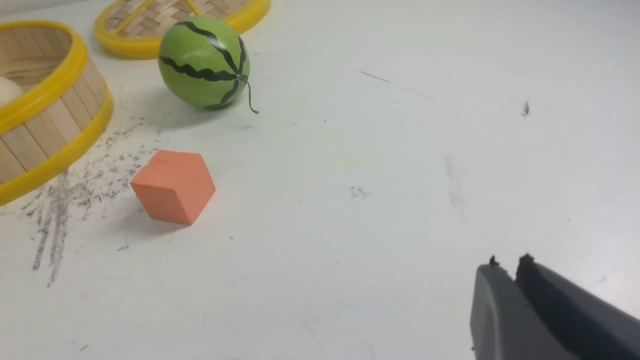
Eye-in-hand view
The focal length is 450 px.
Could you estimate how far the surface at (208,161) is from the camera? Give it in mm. Somewhere near 365 millimeters.
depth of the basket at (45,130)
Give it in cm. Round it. 36 centimeters from the camera.
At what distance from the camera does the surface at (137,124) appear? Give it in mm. That's 419 millimeters.
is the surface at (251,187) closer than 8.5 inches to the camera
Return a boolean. False
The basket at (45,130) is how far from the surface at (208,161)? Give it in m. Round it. The distance is about 0.13 meters.
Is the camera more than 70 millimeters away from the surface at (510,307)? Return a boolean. True
